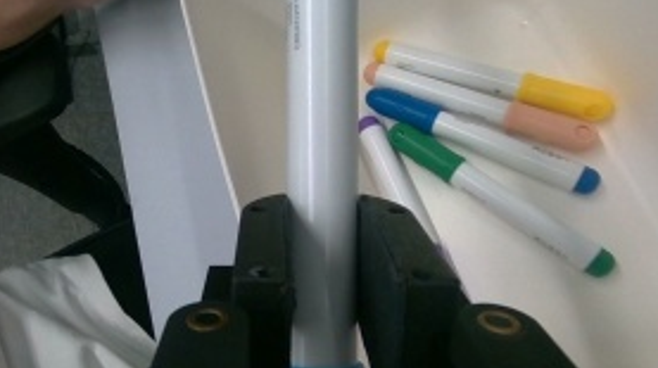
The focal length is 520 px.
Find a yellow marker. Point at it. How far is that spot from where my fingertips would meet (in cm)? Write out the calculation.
Where the fingertips would meet: pixel (311, 229), depth: about 11.2 cm
Yellow marker: pixel (580, 100), depth: about 26.9 cm
Forward = object depth - fingertip depth = 26.9 - 11.2 = 15.7 cm
Right of the fingertips: about 15.4 cm
Down from the fingertips: about -5.8 cm
Straight-line distance = sqrt(forward^2 + right^2 + down^2) = sqrt(15.7^2 + 15.4^2 + (-5.8)^2) = 22.7 cm
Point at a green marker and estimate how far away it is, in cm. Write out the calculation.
Location: (523, 217)
Edge pixels: (391, 128), (610, 270)
Apparent size = sqrt((610 - 391)^2 + (270 - 128)^2) = 261 px
True size: about 13.4 cm
Distance from the camera = focal length * true size / apparent size = 520 * 13.4 / 261 = 26.7 cm
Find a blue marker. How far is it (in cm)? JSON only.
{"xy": [514, 153], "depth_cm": 27.7}
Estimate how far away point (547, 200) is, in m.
0.277
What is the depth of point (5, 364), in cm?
41.4
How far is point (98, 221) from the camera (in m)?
0.662
